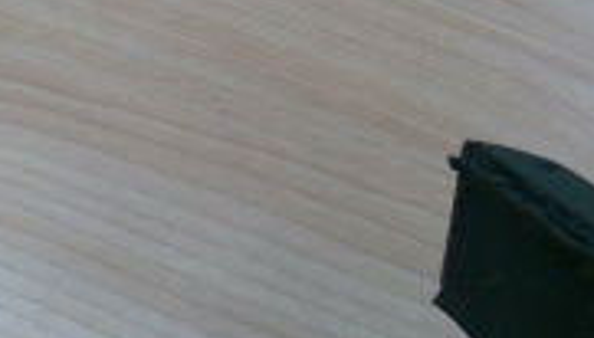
> From where the camera is, is the spot at (231, 191) the more distant one compared to the spot at (497, 191)?
yes
> From where the camera is, is the spot at (132, 244) the more distant one compared to the spot at (566, 14)?
no
> What's the distance between the spot at (566, 14) and the spot at (231, 191)? A rough figure will do. Reply in plain English.
Just about 5 in.
> How far away from the viewer does the spot at (431, 280) sit? A rough figure will do. Reply in plain English.
Roughly 7 in from the viewpoint.
> Depth estimate for the spot at (300, 329), please. A rough figure will do. Reply in plain English.
I'd estimate 7 in.
> distance the spot at (300, 329) and the spot at (132, 244)
A rough figure will do. Reply in plain English.
Approximately 2 in.
> please estimate depth for the spot at (379, 306)
A rough figure will do. Reply in plain English.
Depth: 7 in.
